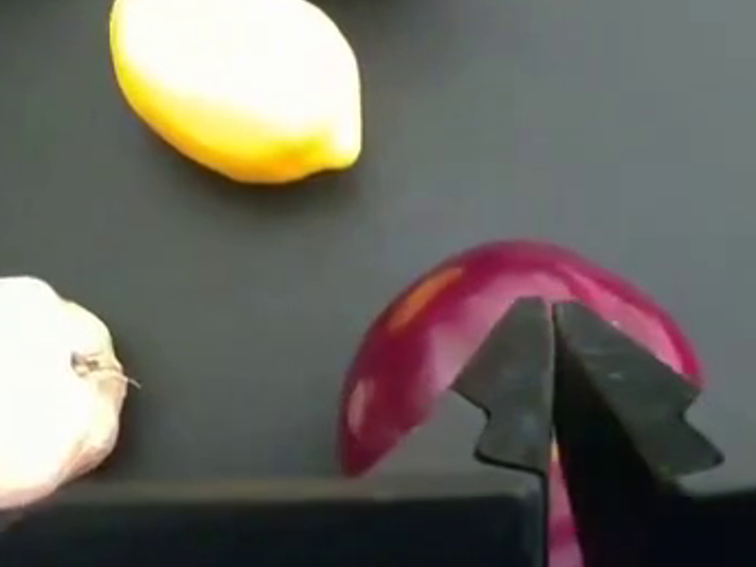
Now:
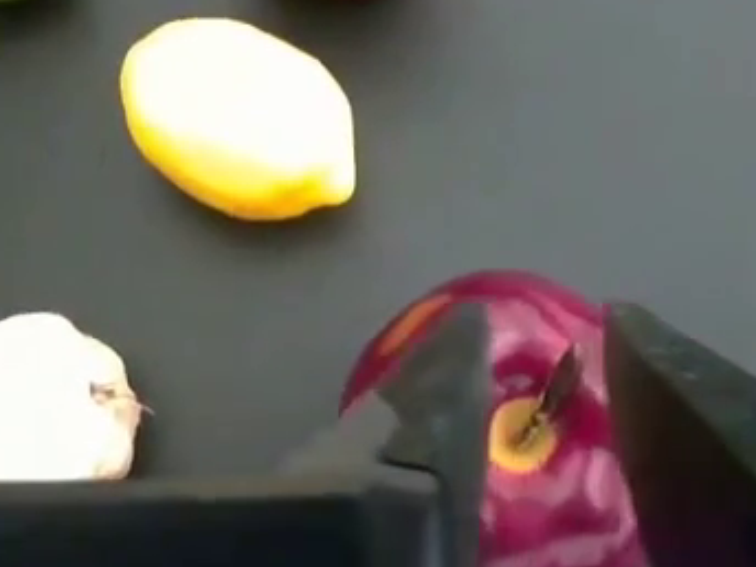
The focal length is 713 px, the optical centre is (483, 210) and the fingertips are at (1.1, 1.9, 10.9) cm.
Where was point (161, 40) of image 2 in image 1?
out of view
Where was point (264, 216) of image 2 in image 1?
[264, 179]
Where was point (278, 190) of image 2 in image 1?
[278, 150]
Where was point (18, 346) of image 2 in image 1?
out of view
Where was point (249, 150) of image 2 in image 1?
[248, 107]
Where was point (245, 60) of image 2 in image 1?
[244, 9]
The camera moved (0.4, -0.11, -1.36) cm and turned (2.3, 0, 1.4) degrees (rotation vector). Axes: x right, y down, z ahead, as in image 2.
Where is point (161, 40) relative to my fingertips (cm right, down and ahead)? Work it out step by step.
Match in image 1: out of view, so can't triangulate
Depth by eye: about 18.9 cm
Right of the camera = (x - centre x) * depth / focal length = (161 - 483) * 18.9 / 713 = -8.5 cm
Down from the camera = (y - centre y) * depth / focal length = (40 - 210) * 18.9 / 713 = -4.5 cm
Offset = (right, down, depth) - fingertips = (-8.5, -4.5, 18.9) - (1.1, 1.9, 10.9) = (-9.6, -6.4, 8.0) cm
Is that point where the fingertips would close? no
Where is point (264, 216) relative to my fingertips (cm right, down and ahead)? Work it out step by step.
Match in image 1: (264, 179)
Lens distortion: small
Corrected for the turn = (264, 179) rotated by (-2.3, 0, -1.4) degrees = (264, 213)
Parallax in y = 213 - 216 = -3 px, too small to triangulate
Depth by eye: about 18.9 cm
Right of the camera = (x - centre x) * depth / focal length = (264 - 483) * 18.9 / 713 = -5.8 cm
Down from the camera = (y - centre y) * depth / focal length = (216 - 210) * 18.9 / 713 = 0.2 cm
Offset = (right, down, depth) - fingertips = (-5.8, 0.2, 18.9) - (1.1, 1.9, 10.9) = (-6.9, -1.7, 8.0) cm
Is that point where the fingertips would close? no
